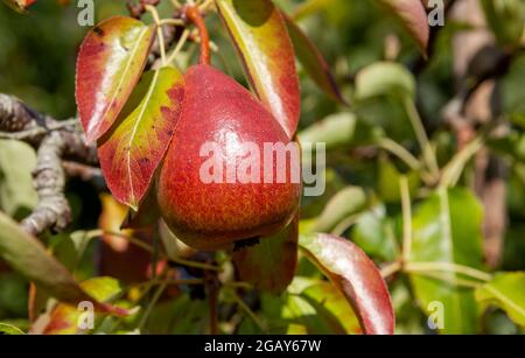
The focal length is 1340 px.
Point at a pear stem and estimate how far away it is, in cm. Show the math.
Location: (202, 33)
Edge pixels: (193, 6), (209, 63)
Apparent size = sqrt((209 - 193)^2 + (63 - 6)^2) = 59 px
Physical size ≈ 3.0 cm
Distance from the camera = focal length * physical size / apparent size = 1340 * 3.0 / 59 = 68.1 cm
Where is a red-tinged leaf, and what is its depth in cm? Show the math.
Location: (141, 137)
Edge pixels: (116, 198), (173, 68)
Apparent size = sqrt((173 - 116)^2 + (198 - 68)^2) = 142 px
Physical size ≈ 6.4 cm
Distance from the camera = focal length * physical size / apparent size = 1340 * 6.4 / 142 = 60.4 cm
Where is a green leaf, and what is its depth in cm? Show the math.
Location: (452, 246)
Edge pixels: (446, 189), (449, 332)
Apparent size = sqrt((449 - 446)^2 + (332 - 189)^2) = 143 px
Physical size ≈ 8.7 cm
Distance from the camera = focal length * physical size / apparent size = 1340 * 8.7 / 143 = 81.5 cm
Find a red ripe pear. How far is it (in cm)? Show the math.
Location: (223, 197)
Edge pixels: (211, 67), (230, 246)
Apparent size = sqrt((230 - 211)^2 + (246 - 67)^2) = 180 px
Physical size ≈ 8.0 cm
Distance from the camera = focal length * physical size / apparent size = 1340 * 8.0 / 180 = 59.6 cm
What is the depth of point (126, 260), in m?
0.816
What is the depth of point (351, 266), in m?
0.662
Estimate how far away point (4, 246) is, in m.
0.546
